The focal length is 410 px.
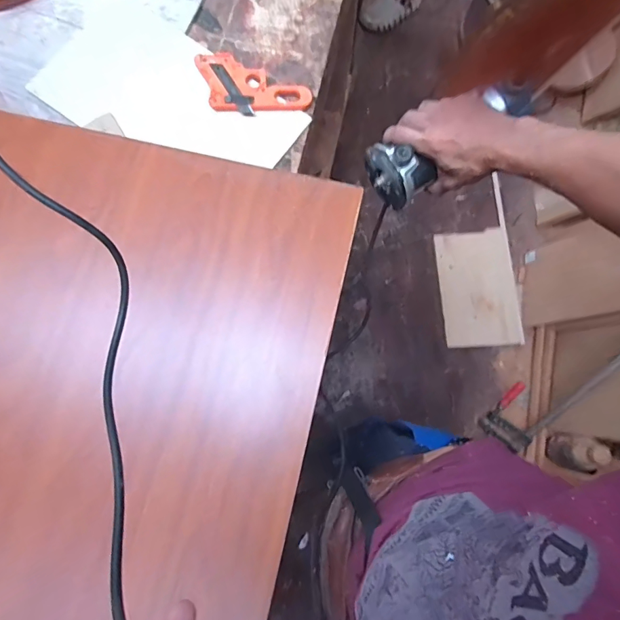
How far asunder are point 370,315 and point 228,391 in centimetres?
97.8

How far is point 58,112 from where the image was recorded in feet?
2.053

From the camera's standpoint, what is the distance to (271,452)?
1.550 ft

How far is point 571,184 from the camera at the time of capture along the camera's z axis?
0.407 m

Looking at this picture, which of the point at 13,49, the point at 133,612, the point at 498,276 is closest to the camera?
the point at 133,612

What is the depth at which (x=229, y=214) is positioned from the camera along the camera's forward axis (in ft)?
1.812

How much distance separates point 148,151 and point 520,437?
4.335ft

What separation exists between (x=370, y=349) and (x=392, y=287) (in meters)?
0.228

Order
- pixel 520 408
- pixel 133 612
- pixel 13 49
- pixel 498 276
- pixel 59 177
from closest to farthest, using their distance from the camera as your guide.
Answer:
pixel 133 612, pixel 59 177, pixel 13 49, pixel 520 408, pixel 498 276

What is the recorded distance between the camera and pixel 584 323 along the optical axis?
1.318 m

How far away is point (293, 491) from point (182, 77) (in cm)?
62.8

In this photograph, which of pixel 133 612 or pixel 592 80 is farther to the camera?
pixel 592 80

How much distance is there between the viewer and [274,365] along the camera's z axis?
1.643 feet

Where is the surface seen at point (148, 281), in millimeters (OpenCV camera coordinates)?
(-205, -35, 519)

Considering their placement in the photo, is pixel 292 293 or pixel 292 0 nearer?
pixel 292 293

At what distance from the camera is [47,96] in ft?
2.056

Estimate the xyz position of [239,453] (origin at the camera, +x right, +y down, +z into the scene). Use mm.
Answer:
(-84, 170, 476)

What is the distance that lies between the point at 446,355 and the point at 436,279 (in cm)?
27.1

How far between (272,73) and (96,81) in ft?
0.889

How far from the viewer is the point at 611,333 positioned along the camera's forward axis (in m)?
1.277

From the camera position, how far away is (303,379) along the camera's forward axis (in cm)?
49.1

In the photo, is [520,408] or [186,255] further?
[520,408]

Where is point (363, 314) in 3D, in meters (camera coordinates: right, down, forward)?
(0.186, 0.019, 1.418)
